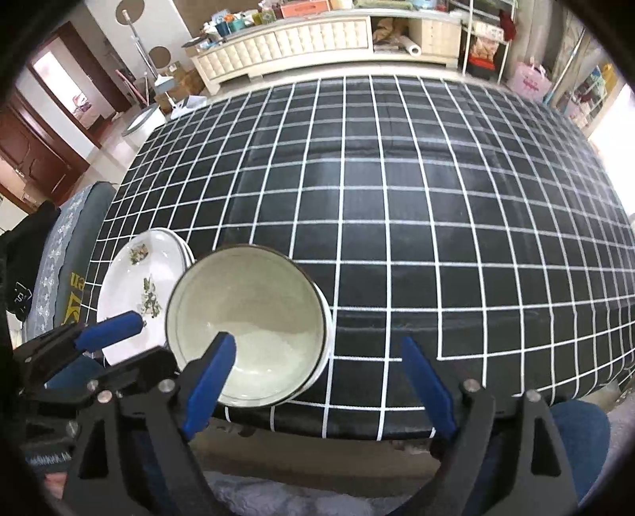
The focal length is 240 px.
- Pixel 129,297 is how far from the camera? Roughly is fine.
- about 10 inches
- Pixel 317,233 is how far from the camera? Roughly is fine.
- about 10 inches
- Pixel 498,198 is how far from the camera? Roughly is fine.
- about 9 inches
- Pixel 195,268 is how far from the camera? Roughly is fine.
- about 6 inches
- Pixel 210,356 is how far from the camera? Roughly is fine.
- about 3 inches
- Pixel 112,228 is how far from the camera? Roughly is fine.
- about 14 inches
